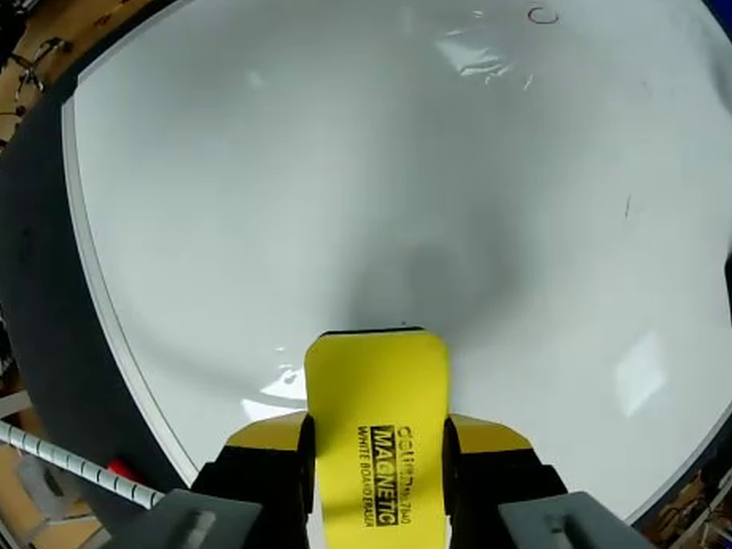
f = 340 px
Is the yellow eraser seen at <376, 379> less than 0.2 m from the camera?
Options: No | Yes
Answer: Yes
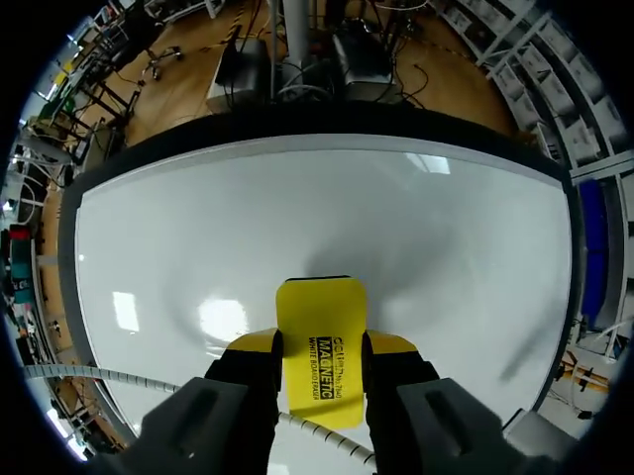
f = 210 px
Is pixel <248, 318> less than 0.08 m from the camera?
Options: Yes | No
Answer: No
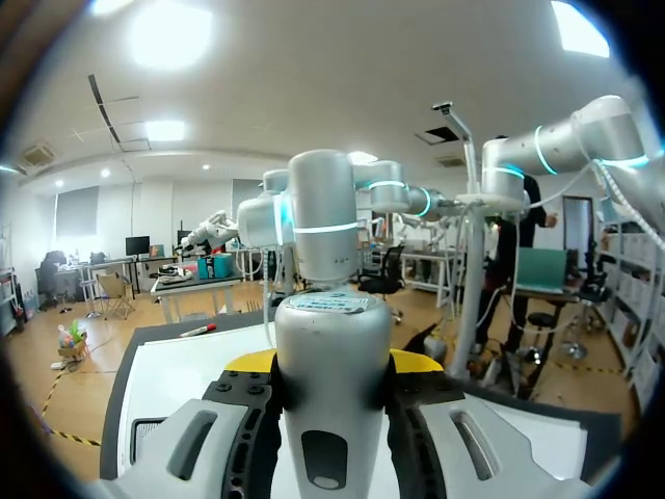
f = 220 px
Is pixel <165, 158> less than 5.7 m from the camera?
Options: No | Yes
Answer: Yes
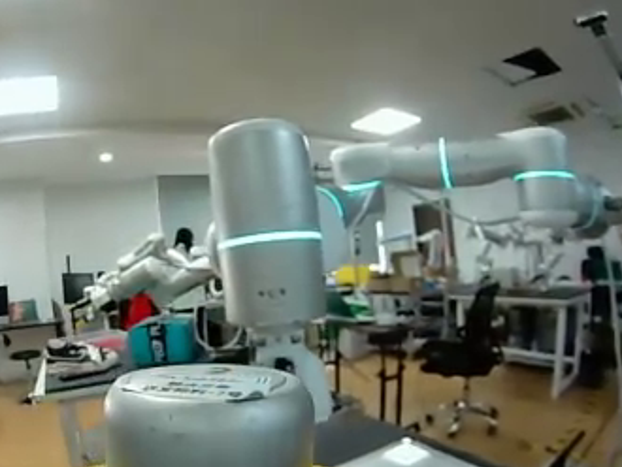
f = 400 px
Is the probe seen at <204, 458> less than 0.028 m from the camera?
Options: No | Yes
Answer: No
